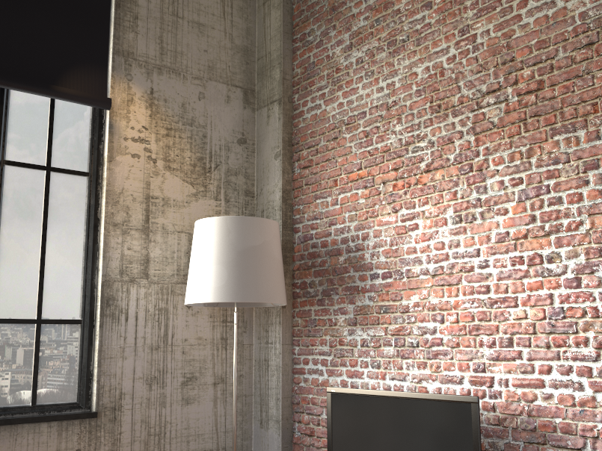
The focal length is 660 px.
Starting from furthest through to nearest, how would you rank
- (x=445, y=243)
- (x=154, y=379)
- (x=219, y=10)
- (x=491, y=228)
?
(x=219, y=10)
(x=154, y=379)
(x=445, y=243)
(x=491, y=228)

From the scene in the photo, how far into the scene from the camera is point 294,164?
5.27 m

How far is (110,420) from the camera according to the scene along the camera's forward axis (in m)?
4.52

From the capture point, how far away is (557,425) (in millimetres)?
3225

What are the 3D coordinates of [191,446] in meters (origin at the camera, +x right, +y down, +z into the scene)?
(-0.79, 1.61, 4.84)

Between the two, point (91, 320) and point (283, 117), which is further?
point (283, 117)

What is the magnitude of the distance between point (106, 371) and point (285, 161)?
2.04 m

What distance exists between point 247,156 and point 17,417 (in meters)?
2.56

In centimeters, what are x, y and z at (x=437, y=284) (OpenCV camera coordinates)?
(82, 35, 394)

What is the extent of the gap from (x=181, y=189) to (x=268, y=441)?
2018 mm

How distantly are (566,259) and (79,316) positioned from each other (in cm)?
317

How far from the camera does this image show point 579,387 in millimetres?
3160

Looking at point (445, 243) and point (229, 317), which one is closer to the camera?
point (445, 243)

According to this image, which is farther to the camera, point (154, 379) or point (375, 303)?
point (154, 379)

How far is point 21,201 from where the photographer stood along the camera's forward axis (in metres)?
4.47

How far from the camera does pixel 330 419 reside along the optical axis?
4048 millimetres

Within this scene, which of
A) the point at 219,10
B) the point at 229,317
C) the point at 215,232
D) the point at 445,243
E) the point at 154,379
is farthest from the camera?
the point at 219,10

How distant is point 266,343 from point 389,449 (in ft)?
5.50

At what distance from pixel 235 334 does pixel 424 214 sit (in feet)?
4.96

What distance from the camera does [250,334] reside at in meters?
5.27

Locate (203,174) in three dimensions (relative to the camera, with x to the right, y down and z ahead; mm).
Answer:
(-759, -400, 5219)

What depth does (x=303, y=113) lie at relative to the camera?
17.2ft

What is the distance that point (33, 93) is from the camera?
4405 mm
